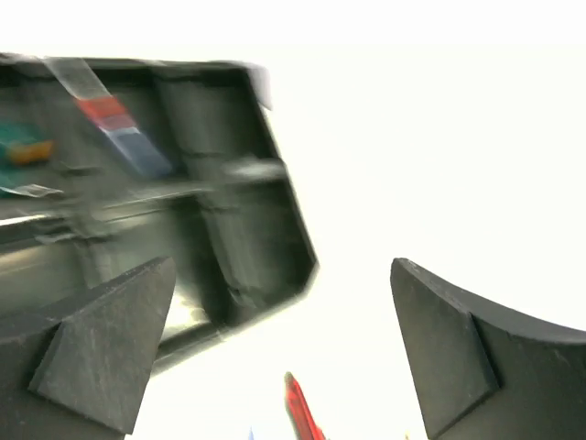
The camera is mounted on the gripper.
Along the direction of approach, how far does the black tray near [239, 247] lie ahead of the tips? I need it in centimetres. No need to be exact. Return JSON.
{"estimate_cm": 14}
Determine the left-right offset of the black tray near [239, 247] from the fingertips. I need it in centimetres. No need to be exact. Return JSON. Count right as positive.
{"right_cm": -5}
